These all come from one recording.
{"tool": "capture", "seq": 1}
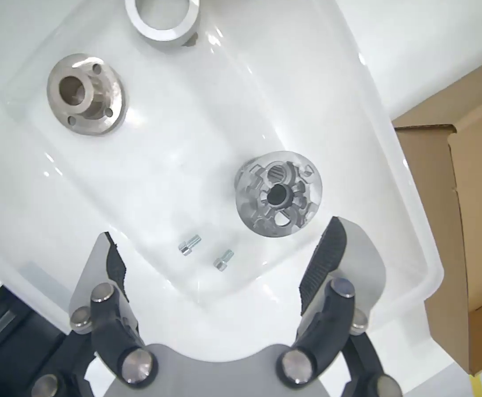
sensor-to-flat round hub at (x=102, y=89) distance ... 15.6 centimetres.
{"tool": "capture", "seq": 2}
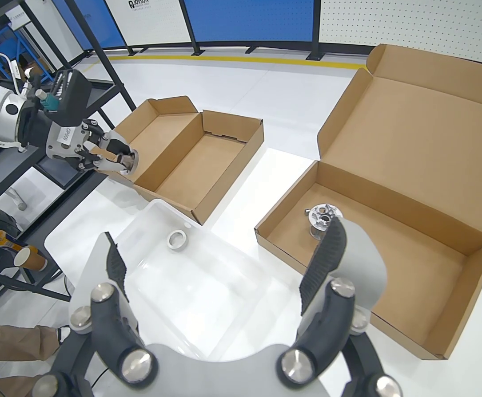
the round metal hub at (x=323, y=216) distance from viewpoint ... 40.1 centimetres.
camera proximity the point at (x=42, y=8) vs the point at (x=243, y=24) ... The point at (x=243, y=24).
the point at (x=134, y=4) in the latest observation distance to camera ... 220.4 centimetres.
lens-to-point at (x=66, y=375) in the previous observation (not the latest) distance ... 5.9 centimetres.
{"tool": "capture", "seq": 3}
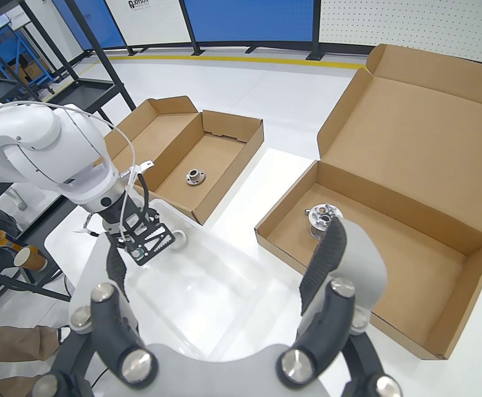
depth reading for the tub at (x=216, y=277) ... 42.4 centimetres.
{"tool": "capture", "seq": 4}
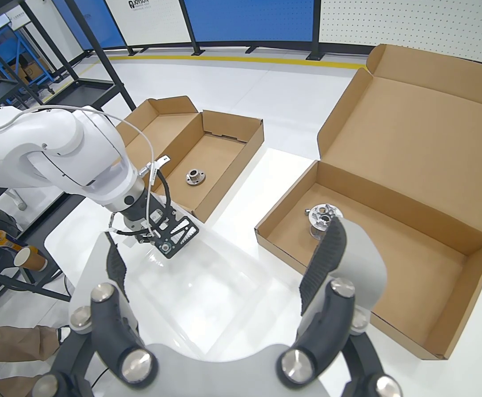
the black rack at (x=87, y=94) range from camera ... 74.6 centimetres.
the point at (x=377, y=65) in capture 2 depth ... 45.4 centimetres.
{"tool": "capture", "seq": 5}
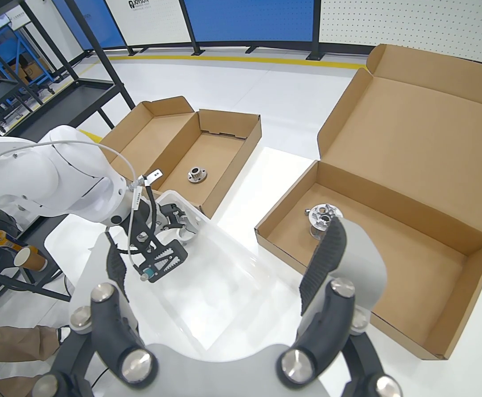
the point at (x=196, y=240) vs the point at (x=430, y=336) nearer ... The point at (x=430, y=336).
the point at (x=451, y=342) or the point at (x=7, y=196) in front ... The point at (x=7, y=196).
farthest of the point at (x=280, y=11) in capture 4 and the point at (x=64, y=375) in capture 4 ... The point at (x=280, y=11) in capture 4.
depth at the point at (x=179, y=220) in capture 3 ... 50.0 centimetres.
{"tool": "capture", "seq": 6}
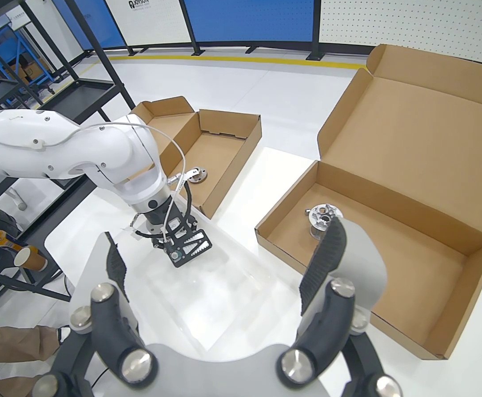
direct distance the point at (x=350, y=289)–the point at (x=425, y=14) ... 193.8 centimetres.
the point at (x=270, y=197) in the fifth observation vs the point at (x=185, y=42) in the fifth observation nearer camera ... The point at (x=270, y=197) in the fifth observation.
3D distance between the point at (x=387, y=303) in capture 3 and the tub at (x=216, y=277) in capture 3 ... 30.0 centimetres.
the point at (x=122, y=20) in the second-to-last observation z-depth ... 241.9 centimetres.
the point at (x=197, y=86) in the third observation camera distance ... 192.3 centimetres.
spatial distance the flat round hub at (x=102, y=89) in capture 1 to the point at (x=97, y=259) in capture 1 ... 13.5 centimetres.
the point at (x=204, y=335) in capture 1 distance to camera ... 24.2 centimetres.
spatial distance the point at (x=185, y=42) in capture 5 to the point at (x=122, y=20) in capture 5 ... 94.3 centimetres.
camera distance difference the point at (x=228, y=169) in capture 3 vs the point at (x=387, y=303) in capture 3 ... 17.3 centimetres.
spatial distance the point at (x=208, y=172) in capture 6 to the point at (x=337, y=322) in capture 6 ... 54.5 centimetres.
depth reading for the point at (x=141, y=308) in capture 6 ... 41.0 centimetres.
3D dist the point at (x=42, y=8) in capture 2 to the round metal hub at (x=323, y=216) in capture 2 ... 424.0 centimetres.
